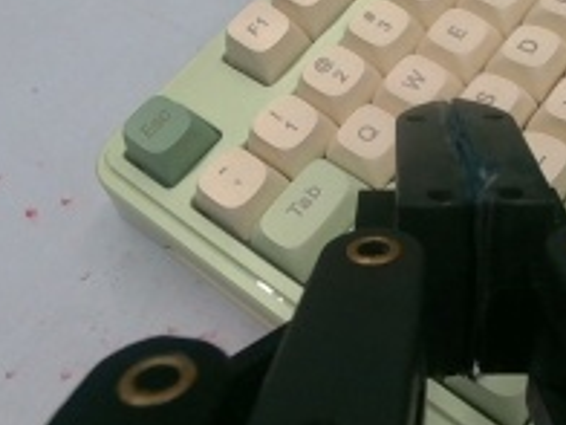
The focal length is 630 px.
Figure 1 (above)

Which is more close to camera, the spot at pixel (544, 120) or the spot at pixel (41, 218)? the spot at pixel (544, 120)
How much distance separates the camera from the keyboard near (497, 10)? 15.7 cm
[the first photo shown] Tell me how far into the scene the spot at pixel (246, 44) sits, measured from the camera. 17.1 cm
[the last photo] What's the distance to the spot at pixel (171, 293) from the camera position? 18.7 cm
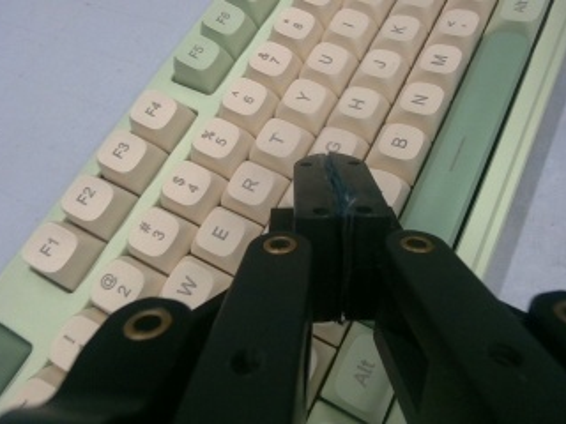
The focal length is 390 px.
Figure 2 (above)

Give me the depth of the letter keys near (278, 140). 13.1 cm
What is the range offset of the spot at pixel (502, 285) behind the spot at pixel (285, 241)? 4.9 cm
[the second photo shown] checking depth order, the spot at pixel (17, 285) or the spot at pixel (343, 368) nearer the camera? the spot at pixel (343, 368)
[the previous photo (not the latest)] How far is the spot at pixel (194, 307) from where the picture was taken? 18.2 cm
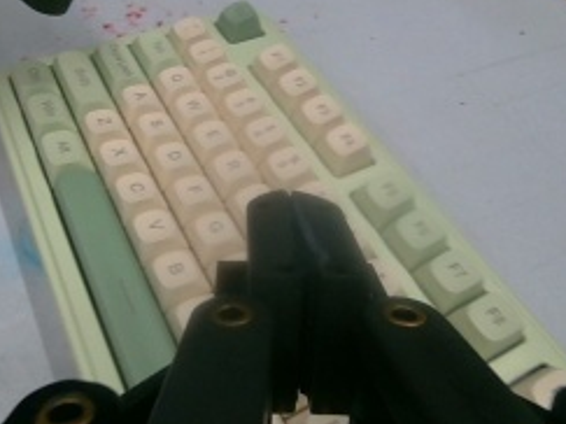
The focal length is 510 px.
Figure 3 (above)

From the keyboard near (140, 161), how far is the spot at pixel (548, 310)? 17.9 cm
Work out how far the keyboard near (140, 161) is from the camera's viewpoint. 19.4 cm
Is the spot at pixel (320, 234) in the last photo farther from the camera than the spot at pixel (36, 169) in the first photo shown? no
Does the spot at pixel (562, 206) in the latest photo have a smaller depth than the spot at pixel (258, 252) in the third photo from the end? no
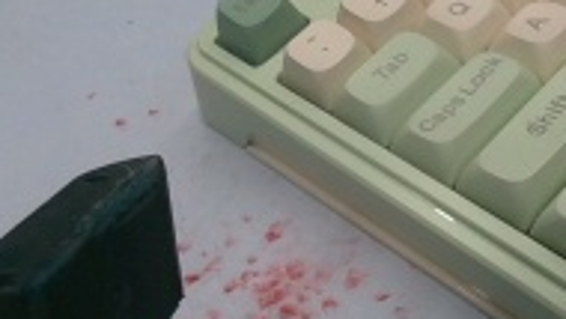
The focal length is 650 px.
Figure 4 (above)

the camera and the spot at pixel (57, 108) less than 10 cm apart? no
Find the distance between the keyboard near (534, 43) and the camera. 13.7 cm
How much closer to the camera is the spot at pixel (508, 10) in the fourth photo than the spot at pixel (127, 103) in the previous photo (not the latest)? 5.8 cm
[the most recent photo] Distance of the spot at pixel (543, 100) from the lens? 12.8 cm
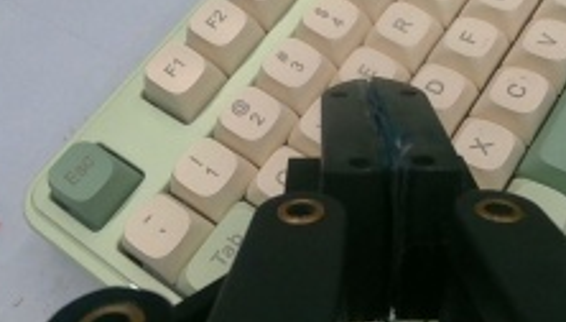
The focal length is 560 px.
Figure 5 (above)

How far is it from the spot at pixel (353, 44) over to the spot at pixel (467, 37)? 3.2 cm
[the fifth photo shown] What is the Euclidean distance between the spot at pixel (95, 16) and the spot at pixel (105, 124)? 8.8 cm
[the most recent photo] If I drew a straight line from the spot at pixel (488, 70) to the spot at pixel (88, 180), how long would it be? 11.1 cm
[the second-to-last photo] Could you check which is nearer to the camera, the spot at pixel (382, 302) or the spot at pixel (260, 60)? the spot at pixel (382, 302)
